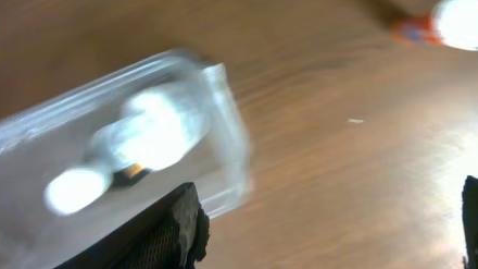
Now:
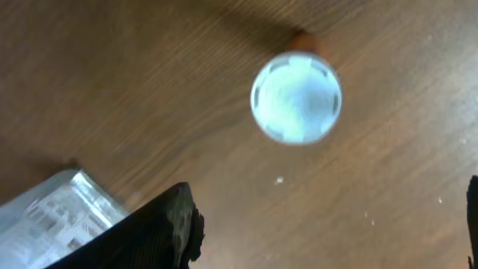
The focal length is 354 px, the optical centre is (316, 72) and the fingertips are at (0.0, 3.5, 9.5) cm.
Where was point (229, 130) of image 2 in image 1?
[334, 70]
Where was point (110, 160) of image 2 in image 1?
[235, 66]
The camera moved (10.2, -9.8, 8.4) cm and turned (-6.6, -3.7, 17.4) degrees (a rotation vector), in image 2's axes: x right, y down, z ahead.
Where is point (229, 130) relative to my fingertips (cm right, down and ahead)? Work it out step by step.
Same point in image 1: (334, 70)
Lens distortion: small
With the camera's turn undone = (334, 70) rotated by (6.6, 3.7, -17.4) degrees = (349, 21)
Parallax in x = 349 - 229 = 120 px
Pixels from centre = 349 - 316 = 33 px
Depth = (focal length * move right - pixels from centre * move ahead) / parallax = (354 * 10.2 - 33 * 8.4) / 120 = (3610.8 - 277.2) / 120 = 3333.6 / 120 = 27.8 cm
Right of the camera = (x - centre x) * depth / focal length = (229 - 316) * 27.8 / 354 = -6.8 cm
Down from the camera = (y - centre y) * depth / focal length = (130 - 72) * 27.8 / 354 = 4.6 cm
Offset = (right, down, depth) - fingertips = (-6.8, 4.6, 27.8) - (0.0, 3.5, 9.5) = (-6.8, 1.1, 18.3) cm
Would closing now pinch that exact spot? no
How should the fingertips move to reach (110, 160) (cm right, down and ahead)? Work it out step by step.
Same point in image 1: (235, 66)
Lens distortion: small
With the camera's turn undone = (235, 66) rotated by (6.6, 3.7, -17.4) degrees = (254, 47)
Parallax in x = 254 - 110 = 144 px
Pixels from centre = 254 - 316 = -62 px
Depth = (focal length * move right - pixels from centre * move ahead) / parallax = (354 * 10.2 - (-62) * 8.4) / 144 = (3610.8 - (-520.8)) / 144 = 4131.6 / 144 = 28.7 cm
Right of the camera ≈ -16.9 cm
Down from the camera ≈ 7.2 cm
Offset = (right, down, depth) - fingertips = (-16.9, 7.2, 28.7) - (0.0, 3.5, 9.5) = (-16.9, 3.7, 19.2) cm
Would closing now pinch that exact spot? no
